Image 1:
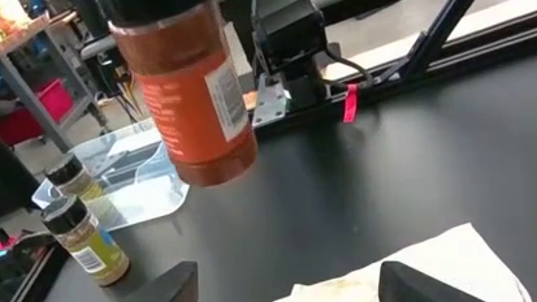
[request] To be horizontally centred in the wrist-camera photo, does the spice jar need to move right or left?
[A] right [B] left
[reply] A
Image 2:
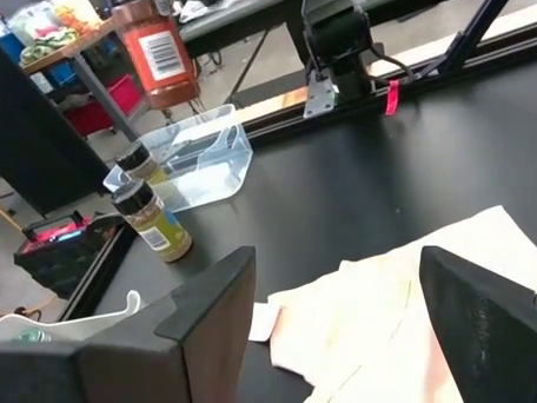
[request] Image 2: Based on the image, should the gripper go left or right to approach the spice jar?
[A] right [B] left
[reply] B
